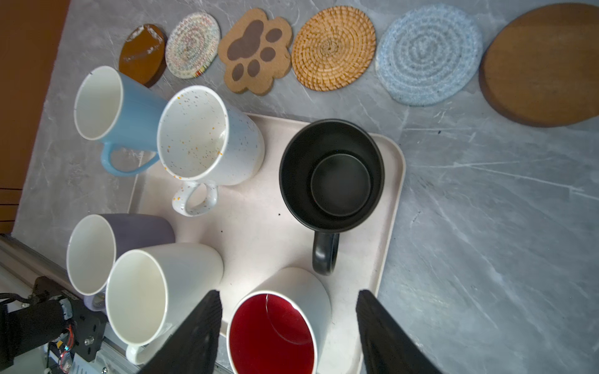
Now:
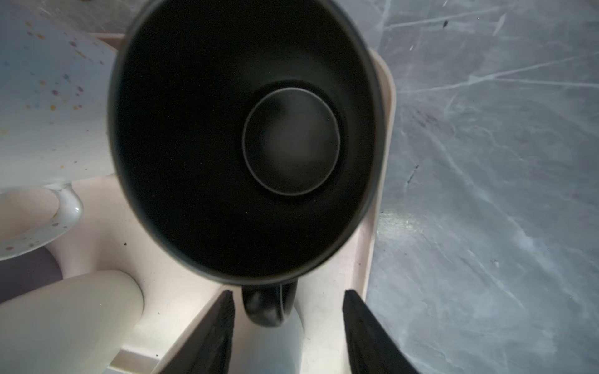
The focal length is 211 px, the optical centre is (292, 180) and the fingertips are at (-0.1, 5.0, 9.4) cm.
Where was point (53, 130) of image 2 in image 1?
[235, 159]
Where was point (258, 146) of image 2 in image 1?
[319, 184]
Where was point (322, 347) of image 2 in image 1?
[342, 333]
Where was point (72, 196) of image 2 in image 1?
[216, 193]
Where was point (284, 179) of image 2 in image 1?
[333, 205]
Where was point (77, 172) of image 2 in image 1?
[229, 180]
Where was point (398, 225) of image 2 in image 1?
[405, 249]
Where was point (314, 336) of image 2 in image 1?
[338, 322]
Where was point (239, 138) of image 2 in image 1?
[309, 177]
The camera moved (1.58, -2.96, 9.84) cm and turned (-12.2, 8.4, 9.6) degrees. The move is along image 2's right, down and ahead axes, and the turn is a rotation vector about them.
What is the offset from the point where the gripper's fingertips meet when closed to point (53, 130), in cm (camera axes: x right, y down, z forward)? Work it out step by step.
Same point in image 1: (235, 159)
Lens distortion: small
With the camera's turn undone = (235, 159) rotated by (12.2, -8.4, -9.6) degrees = (190, 123)
Shift in x = 190 - 53 = 137 px
Pixels from centre = 190 - 292 = -102 px
Depth = (focal length × move right - pixels from centre × move ahead) / shift = (211 × 1.58 - (-102) × 9.84) / 137 = (333.38 - (-1003.68)) / 137 = 1337.06 / 137 = 9.8 cm
Right of the camera = (x - centre x) × depth / focal length = (53 - 292) × 9.8 / 211 = -11.1 cm
Down from the camera = (y - centre y) × depth / focal length = (130 - 180) × 9.8 / 211 = -2.3 cm
From the fingertips = (right, down, depth) - fingertips = (-11.1, -2.3, 9.8) - (-0.1, 5.0, 9.4) = (-11.0, -7.3, 0.4) cm
Is that point where the fingertips would close? no
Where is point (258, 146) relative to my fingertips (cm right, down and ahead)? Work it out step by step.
Same point in image 1: (319, 184)
Lens distortion: small
With the camera's turn undone = (319, 184) rotated by (12.2, -8.4, -9.6) degrees = (285, 137)
Shift in x = 285 - 258 = 27 px
Pixels from centre = 285 - 292 = -7 px
Depth = (focal length × move right - pixels from centre × move ahead) / shift = (211 × 1.58 - (-7) × 9.84) / 27 = (333.38 - (-68.88)) / 27 = 402.26 / 27 = 14.9 cm
Right of the camera = (x - centre x) × depth / focal length = (258 - 292) × 14.9 / 211 = -2.4 cm
Down from the camera = (y - centre y) × depth / focal length = (146 - 180) × 14.9 / 211 = -2.4 cm
From the fingertips = (right, down, depth) - fingertips = (-2.4, -2.4, 14.9) - (-0.1, 5.0, 9.4) = (-2.3, -7.4, 5.5) cm
Is that point where the fingertips would close? no
